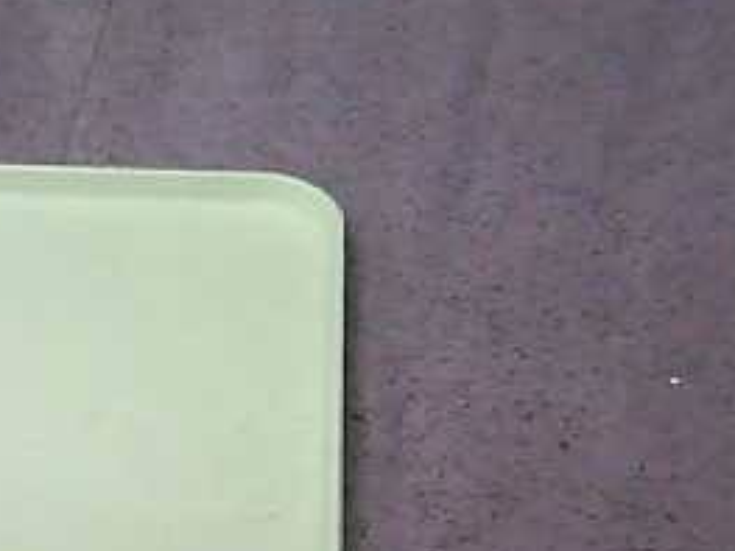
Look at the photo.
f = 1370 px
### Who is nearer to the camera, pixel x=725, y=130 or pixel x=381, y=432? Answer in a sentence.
Depth-wise, of pixel x=725, y=130 and pixel x=381, y=432, the nearer is pixel x=381, y=432.

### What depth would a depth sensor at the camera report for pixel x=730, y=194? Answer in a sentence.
The range from the camera to pixel x=730, y=194 is 56.3 centimetres.

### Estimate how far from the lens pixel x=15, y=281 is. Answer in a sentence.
From the viewpoint of this photo, pixel x=15, y=281 is 48.2 centimetres away.

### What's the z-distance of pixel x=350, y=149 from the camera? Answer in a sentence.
The camera is separated from pixel x=350, y=149 by 57.7 centimetres.

